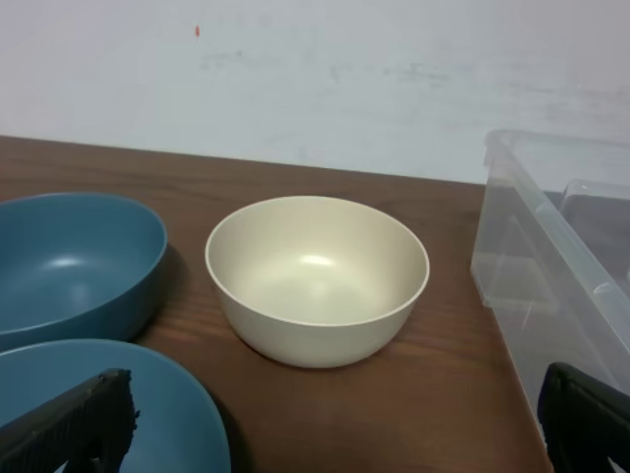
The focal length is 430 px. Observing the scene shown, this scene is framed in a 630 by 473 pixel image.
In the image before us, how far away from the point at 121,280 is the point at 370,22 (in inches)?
15.79

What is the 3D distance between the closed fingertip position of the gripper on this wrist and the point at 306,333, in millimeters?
165

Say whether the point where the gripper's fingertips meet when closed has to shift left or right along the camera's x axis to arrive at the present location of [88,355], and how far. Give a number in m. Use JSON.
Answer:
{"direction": "left", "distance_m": 0.122}

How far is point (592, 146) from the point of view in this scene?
0.372 m

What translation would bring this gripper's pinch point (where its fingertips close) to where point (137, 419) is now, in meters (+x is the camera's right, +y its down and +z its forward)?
(-0.095, 0.062, 0.130)

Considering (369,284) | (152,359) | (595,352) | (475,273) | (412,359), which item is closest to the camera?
(595,352)

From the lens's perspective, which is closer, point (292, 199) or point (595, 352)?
point (595, 352)

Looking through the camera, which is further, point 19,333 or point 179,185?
point 179,185

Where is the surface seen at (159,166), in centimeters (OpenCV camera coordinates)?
(-20.8, -9.4, 57.8)

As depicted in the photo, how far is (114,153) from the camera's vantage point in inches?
23.87

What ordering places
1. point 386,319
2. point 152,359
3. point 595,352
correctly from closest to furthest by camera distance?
point 595,352
point 152,359
point 386,319

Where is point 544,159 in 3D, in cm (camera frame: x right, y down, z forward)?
(20.8, -7.0, 37.9)

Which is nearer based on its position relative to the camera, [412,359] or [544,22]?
[412,359]

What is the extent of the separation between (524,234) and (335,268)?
0.165m

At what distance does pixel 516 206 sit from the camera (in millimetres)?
285

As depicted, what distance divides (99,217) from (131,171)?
0.218 m

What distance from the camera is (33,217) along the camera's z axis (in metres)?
0.355

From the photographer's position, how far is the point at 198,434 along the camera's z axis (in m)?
0.198

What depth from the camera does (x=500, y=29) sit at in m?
0.499

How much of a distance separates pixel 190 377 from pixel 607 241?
421mm

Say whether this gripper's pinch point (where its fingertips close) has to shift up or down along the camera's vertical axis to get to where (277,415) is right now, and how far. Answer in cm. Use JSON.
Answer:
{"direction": "down", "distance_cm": 7.9}

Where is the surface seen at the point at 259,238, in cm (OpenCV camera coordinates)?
(-4.7, 0.2, 36.6)

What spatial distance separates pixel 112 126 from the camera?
610 mm

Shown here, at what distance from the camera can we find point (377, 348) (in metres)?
0.294

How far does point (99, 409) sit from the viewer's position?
0.088m

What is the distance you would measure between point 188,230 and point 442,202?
0.316 m

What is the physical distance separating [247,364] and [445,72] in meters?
0.430
